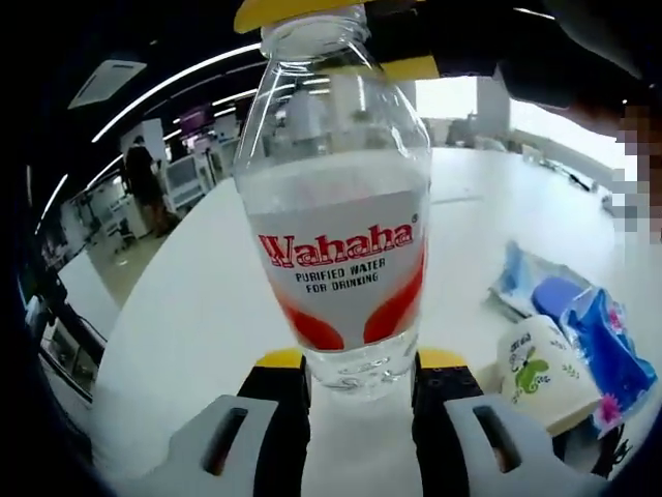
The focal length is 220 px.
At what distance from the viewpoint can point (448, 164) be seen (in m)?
0.639

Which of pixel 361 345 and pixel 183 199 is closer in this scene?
pixel 361 345

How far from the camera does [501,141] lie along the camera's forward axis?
166.9 cm

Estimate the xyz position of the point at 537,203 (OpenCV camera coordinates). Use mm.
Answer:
(445, -127, 378)

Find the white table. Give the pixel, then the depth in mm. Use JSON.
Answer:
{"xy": [176, 342], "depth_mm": 171}

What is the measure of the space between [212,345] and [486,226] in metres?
0.404

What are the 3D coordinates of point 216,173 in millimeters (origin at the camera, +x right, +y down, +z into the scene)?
(-2122, -1291, 2782)

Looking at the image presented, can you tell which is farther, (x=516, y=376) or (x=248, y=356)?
(x=248, y=356)

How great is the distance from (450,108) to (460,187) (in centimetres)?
332.7

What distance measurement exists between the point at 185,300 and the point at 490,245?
420 mm

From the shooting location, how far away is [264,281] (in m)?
0.246

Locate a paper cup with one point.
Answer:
(545, 371)

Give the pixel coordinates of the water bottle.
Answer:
(341, 223)

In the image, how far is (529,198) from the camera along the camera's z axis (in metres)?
0.401

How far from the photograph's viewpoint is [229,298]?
226 millimetres

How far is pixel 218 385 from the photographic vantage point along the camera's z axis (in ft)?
0.453

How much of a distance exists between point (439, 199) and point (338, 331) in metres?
0.398

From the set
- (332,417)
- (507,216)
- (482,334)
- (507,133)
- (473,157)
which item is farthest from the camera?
(507,133)

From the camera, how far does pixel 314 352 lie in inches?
2.90

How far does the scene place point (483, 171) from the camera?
579 millimetres
